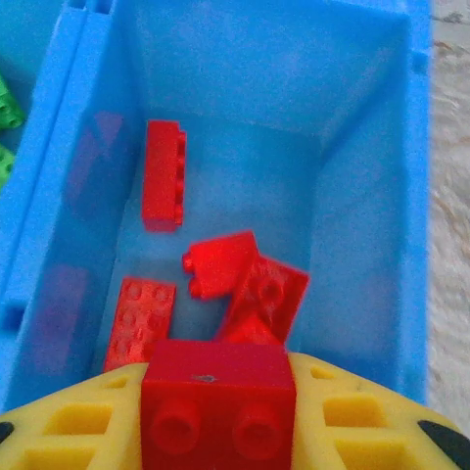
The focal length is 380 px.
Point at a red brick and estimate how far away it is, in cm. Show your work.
Location: (217, 407)
Opposite edges: (141, 404), (295, 404)
Apparent size = 295 - 141 = 154 px
Physical size ≈ 2.8 cm
Depth = focal length × physical size / apparent size = 380 × 2.8 / 154 = 6.9 cm
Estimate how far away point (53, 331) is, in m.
0.155
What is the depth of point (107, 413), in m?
0.070
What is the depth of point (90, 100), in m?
0.155
